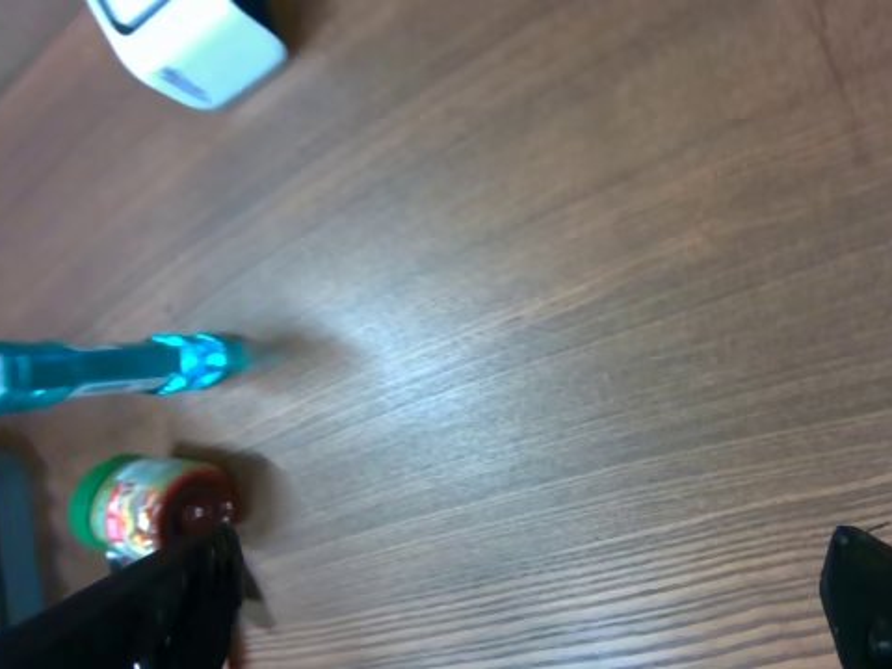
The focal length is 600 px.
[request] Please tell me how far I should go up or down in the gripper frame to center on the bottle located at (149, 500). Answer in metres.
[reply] It's 0.173 m down in the gripper's frame.
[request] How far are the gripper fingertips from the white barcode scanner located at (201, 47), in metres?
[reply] That's about 0.395 m.
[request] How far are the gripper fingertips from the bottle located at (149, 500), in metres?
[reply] That's about 0.363 m.
